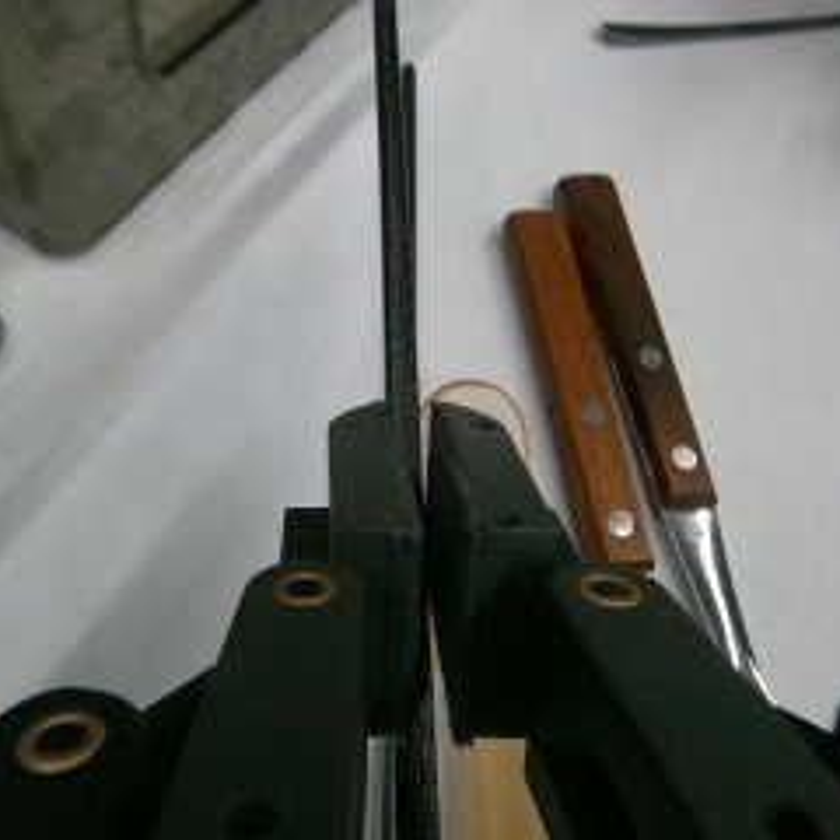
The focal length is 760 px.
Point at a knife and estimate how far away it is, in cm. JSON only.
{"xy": [586, 201], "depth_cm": 20.4}
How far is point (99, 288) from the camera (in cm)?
18.6
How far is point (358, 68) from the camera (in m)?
0.23
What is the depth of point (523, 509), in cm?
8.0
